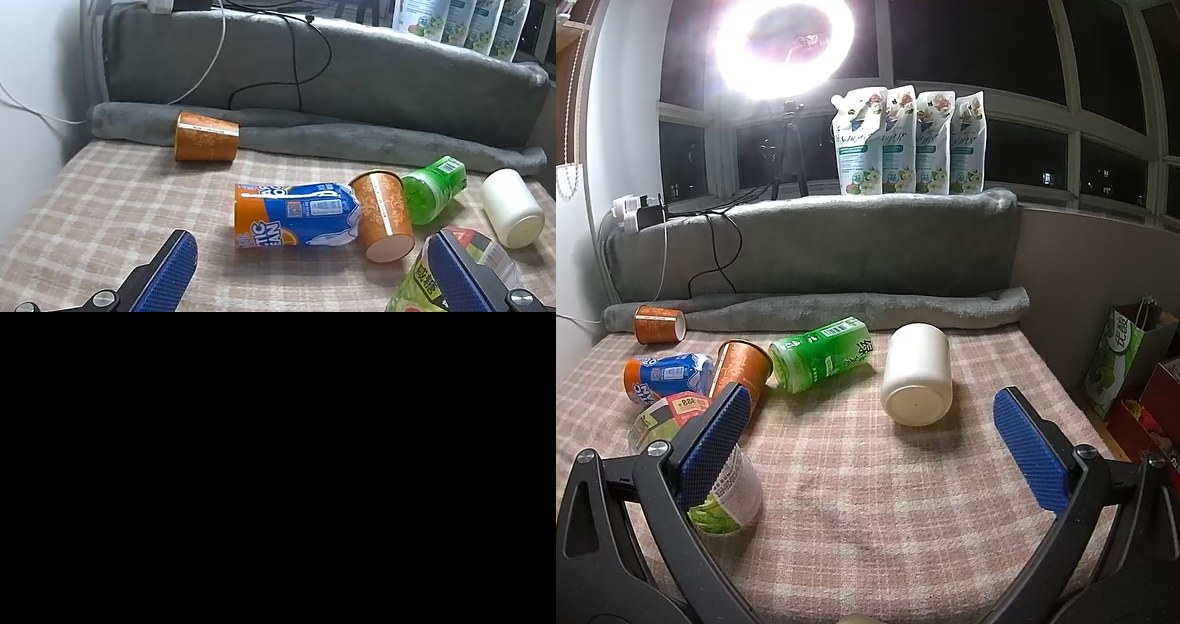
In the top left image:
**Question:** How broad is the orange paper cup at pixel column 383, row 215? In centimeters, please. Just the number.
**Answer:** 5

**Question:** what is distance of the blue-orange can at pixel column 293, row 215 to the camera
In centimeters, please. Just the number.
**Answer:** 28

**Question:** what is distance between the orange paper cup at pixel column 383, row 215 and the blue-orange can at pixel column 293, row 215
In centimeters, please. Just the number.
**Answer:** 9

